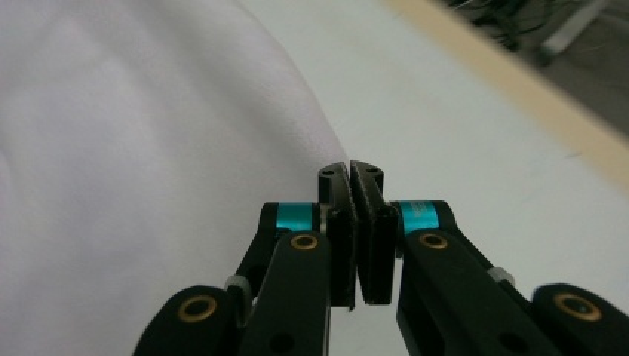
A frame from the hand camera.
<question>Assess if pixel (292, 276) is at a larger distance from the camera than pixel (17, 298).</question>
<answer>no</answer>
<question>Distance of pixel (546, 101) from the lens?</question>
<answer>31.4 cm</answer>
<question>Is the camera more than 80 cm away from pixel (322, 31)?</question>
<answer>no</answer>
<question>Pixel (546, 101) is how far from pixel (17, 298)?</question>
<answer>44.5 cm</answer>
